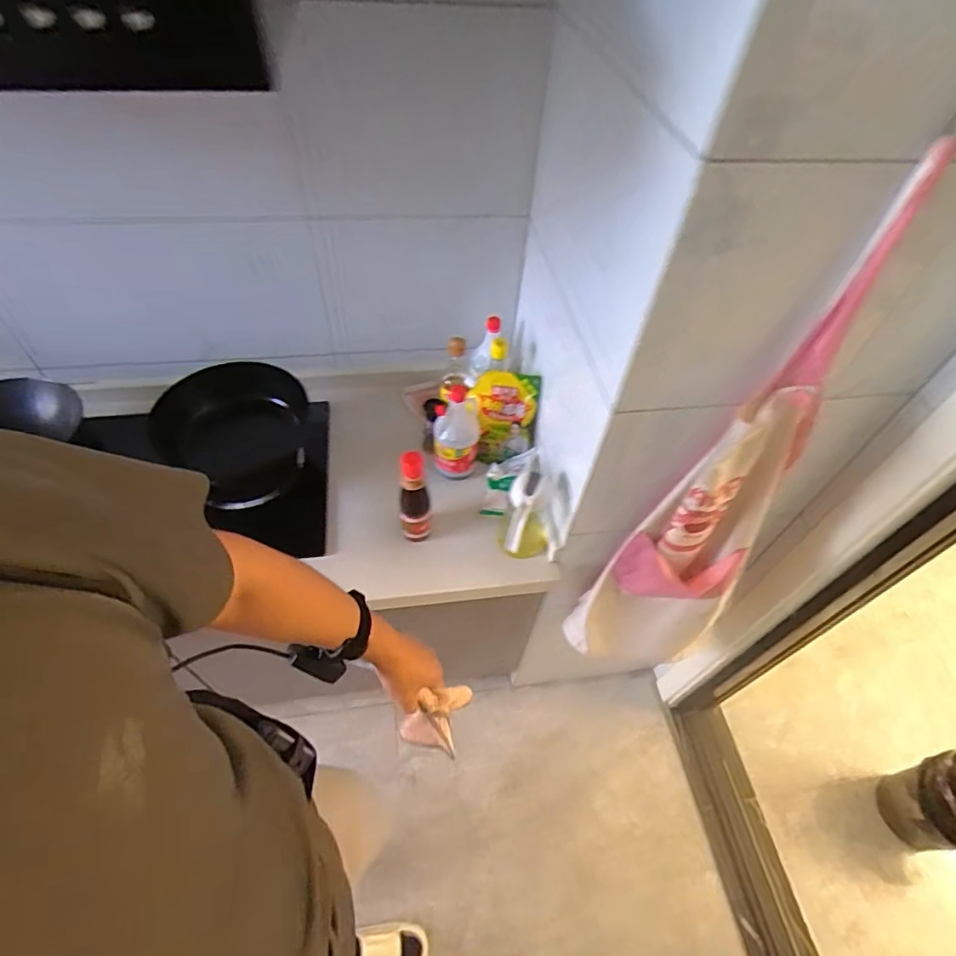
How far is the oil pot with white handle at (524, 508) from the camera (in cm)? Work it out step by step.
Edge pixels: (524, 470), (524, 559)
Actual span ≈ 15.3 cm
Span in pixels = 559 − 470 = 89 px
Focal length ≈ 530 px
Distance from the camera = focal length × actual span / span in pixels = 530 × 15.3 / 89 = 91.1 cm
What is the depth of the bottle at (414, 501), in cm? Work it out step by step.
Edge pixels: (413, 451), (415, 541)
Actual span ≈ 15.9 cm
Span in pixels = √((415 − 413)² + (541 − 451)²) = 90 px
Distance from the camera = focal length × actual span / span in pixels = 530 × 15.9 / 90 = 93.6 cm
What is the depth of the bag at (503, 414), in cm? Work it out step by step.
Edge pixels: (502, 370), (502, 461)
Actual span ≈ 18.0 cm
Span in pixels = 461 − 370 = 91 px
Distance from the camera = focal length × actual span / span in pixels = 530 × 18.0 / 91 = 104.8 cm
